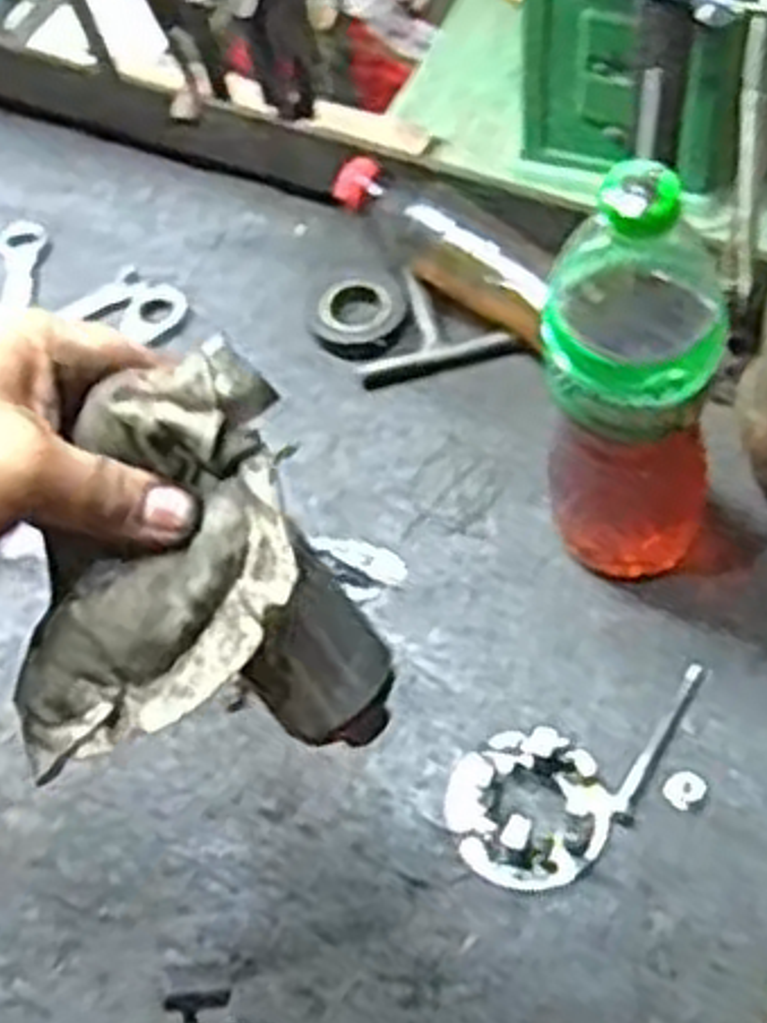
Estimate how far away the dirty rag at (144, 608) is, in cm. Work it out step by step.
Edge pixels: (214, 337), (123, 741)
Real size ≈ 13.9 cm
Apparent size = √((214 − 123)² + (741 − 337)²) = 414 px
Focal length ≈ 1410 px
Depth = focal length × real size / apparent size = 1410 × 13.9 / 414 = 47.3 cm
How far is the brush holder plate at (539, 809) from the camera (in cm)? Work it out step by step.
Edge pixels: (442, 811), (616, 812)
Real size ≈ 8.2 cm
Apparent size = √((616 − 442)² + (812 − 811)²) = 174 px
Depth = focal length × real size / apparent size = 1410 × 8.2 / 174 = 66.4 cm
